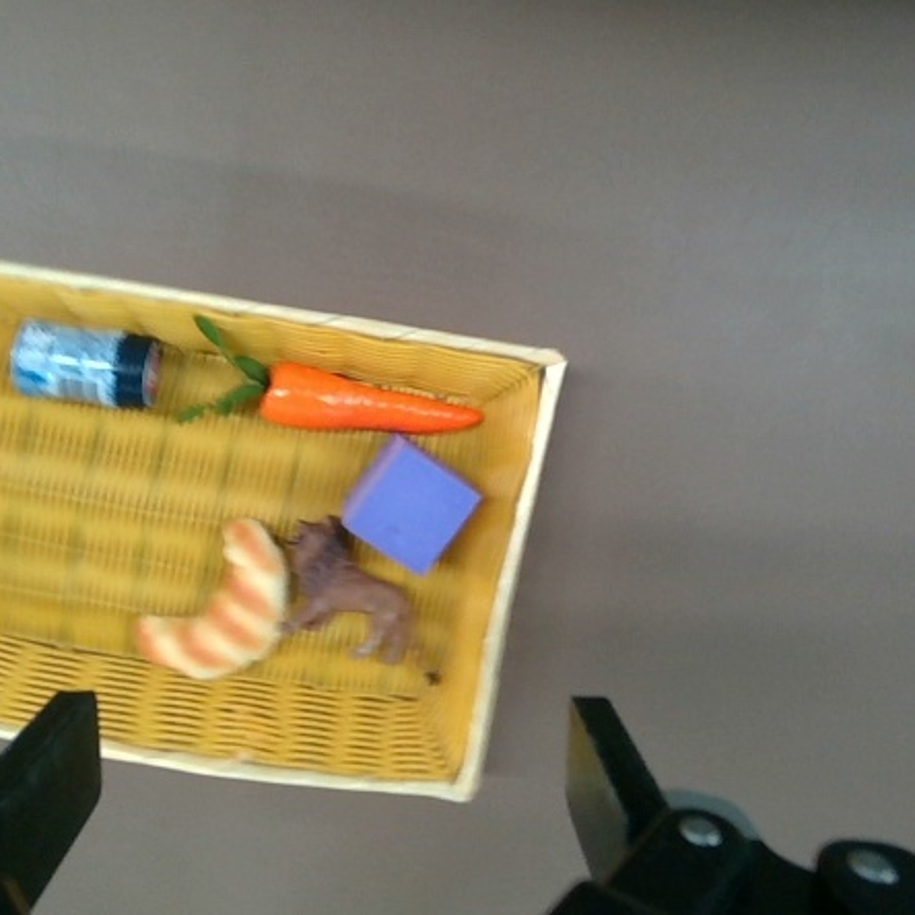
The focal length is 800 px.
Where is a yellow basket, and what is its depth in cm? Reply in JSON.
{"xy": [40, 522], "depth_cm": 53.9}
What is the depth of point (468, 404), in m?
0.54
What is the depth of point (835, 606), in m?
0.57
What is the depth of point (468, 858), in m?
0.58
